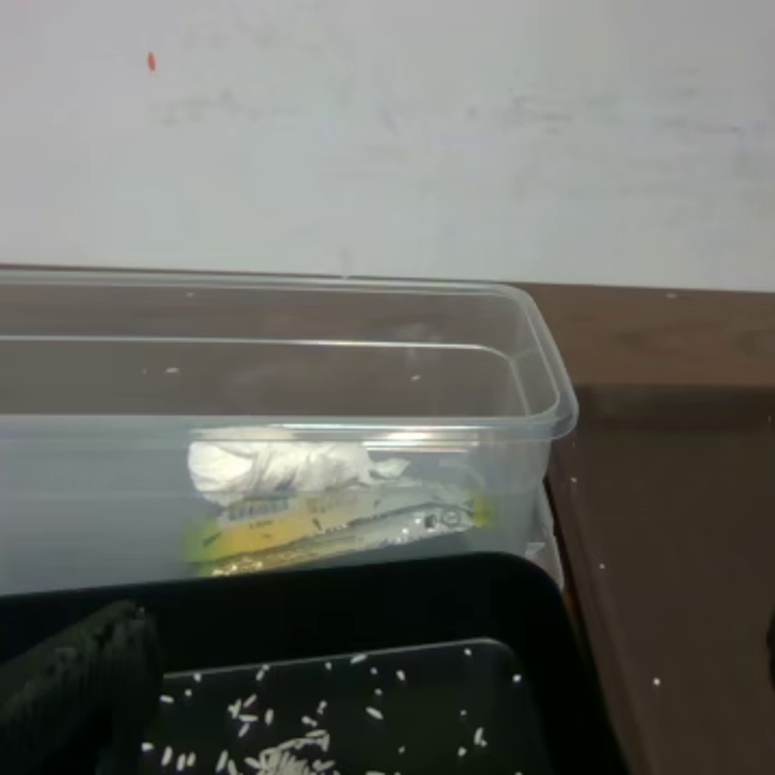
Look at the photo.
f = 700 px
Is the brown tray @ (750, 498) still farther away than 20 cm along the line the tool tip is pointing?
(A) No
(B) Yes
(B)

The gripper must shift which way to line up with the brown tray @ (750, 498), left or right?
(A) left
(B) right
(B)

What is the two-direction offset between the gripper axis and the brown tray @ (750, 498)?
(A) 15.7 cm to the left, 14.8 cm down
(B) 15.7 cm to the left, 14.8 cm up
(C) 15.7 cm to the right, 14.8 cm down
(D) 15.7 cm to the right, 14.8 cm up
(C)

